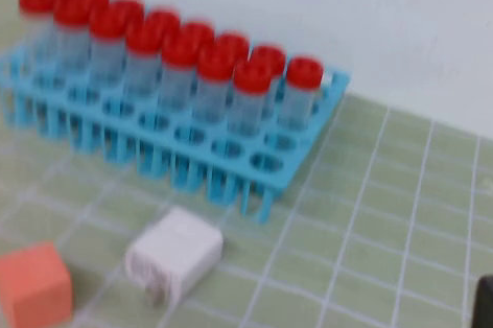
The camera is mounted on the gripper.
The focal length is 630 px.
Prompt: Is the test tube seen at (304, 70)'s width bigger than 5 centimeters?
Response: no

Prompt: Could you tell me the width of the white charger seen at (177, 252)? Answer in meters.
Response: About 0.060 meters, judging by the image.

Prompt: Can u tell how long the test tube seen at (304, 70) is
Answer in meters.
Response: Probably 0.059 meters.

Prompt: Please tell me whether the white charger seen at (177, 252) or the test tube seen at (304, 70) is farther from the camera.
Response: The test tube is more distant.

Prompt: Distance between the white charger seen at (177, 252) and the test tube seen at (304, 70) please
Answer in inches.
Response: About 6.8 inches apart.

